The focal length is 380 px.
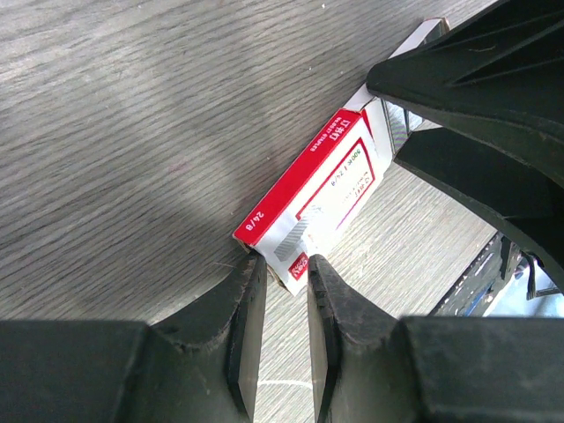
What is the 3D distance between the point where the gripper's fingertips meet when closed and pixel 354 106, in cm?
6.8

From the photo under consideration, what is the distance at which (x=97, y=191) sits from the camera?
0.102 metres

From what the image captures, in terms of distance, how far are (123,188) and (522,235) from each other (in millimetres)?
137

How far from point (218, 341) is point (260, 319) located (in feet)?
0.211

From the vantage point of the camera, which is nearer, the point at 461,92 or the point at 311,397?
the point at 461,92

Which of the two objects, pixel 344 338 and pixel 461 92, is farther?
pixel 461 92

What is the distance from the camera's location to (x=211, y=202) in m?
0.128

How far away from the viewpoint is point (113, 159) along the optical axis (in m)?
0.102

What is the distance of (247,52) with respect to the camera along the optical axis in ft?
0.387

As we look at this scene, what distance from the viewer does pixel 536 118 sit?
9.6 cm

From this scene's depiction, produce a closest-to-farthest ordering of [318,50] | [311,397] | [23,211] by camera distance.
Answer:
[23,211] < [318,50] < [311,397]

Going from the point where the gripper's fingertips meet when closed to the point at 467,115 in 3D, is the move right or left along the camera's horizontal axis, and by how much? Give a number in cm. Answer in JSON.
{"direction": "right", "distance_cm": 5.6}

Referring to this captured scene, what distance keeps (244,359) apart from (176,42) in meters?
0.083

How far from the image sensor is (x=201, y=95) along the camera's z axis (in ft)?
0.369

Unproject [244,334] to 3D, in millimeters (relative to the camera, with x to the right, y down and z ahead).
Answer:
(-8, 27, 83)

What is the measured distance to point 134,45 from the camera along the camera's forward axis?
0.314ft

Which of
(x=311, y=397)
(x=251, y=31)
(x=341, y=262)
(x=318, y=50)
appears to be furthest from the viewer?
(x=311, y=397)

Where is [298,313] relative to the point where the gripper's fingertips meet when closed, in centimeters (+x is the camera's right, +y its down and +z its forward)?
(0.8, 3.0, 3.4)

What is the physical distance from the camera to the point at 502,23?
127mm

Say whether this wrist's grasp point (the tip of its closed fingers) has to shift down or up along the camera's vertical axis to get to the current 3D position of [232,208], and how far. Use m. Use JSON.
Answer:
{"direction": "up", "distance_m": 0.020}

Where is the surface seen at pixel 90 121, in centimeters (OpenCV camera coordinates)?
(-4.7, -2.2, 9.5)

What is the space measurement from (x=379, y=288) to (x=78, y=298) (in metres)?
0.175

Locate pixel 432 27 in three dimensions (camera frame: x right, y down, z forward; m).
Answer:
(0.067, -0.082, 0.168)

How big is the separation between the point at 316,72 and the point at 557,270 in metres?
0.109

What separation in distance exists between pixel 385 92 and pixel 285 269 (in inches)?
3.05

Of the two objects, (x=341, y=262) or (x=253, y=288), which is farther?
(x=341, y=262)

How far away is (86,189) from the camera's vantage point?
0.100 metres
